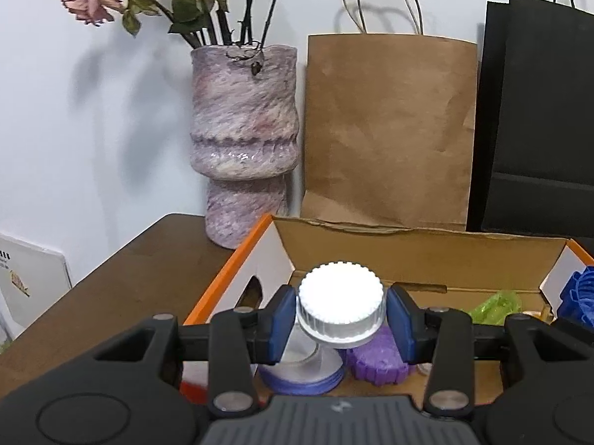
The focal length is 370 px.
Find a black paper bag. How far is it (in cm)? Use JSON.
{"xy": [577, 121], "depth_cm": 33.6}
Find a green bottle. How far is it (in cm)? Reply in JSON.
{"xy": [498, 306], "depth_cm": 30.5}
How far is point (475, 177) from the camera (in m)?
0.417
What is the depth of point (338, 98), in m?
0.423
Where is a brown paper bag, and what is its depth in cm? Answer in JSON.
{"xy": [389, 130], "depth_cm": 41.0}
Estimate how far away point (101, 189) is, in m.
0.567
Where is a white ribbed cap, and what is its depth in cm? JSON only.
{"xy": [340, 303], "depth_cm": 14.6}
